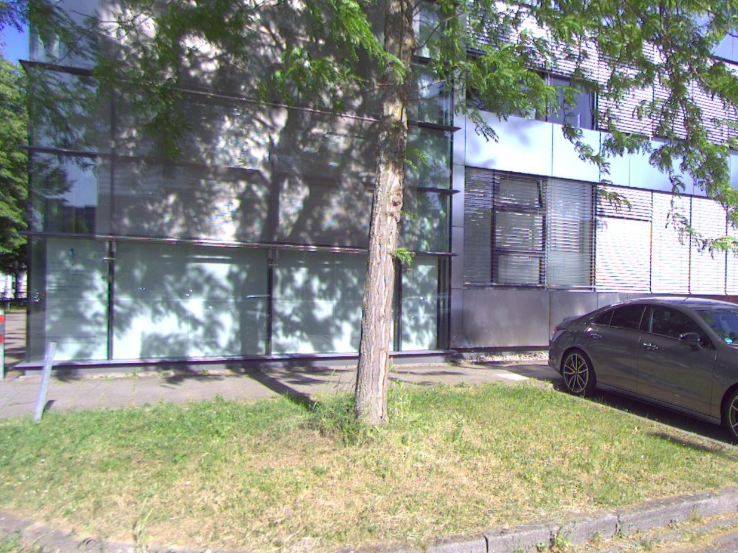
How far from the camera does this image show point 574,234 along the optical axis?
12593 mm

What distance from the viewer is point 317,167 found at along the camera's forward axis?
937 cm

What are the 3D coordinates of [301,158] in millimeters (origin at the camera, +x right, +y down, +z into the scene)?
(-1024, -1761, 9371)

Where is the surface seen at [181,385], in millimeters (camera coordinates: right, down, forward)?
(-2330, 1319, 7659)

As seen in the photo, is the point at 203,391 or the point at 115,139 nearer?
the point at 203,391

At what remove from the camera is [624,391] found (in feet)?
23.3

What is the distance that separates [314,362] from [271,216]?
227cm

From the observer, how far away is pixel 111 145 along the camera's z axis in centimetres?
844

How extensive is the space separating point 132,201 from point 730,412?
25.9 feet

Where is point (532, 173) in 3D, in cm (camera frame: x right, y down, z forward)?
(335, -201, 1176)

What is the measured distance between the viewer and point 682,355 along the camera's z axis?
20.6 ft

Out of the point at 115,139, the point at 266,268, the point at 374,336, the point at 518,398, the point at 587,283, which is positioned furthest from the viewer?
the point at 587,283

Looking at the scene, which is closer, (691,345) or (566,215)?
(691,345)

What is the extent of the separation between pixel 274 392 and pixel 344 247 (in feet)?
9.86

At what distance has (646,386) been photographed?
22.3ft

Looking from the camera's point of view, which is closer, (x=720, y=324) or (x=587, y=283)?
(x=720, y=324)

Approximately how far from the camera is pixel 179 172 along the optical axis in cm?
877

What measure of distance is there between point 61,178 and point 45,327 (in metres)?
25.9

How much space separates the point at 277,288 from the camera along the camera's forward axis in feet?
31.4

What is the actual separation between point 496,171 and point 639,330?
5.54m

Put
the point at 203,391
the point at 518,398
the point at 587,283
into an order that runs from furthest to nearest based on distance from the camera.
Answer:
the point at 587,283, the point at 203,391, the point at 518,398

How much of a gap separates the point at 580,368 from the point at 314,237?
4.48 meters

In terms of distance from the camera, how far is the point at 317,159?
944 centimetres
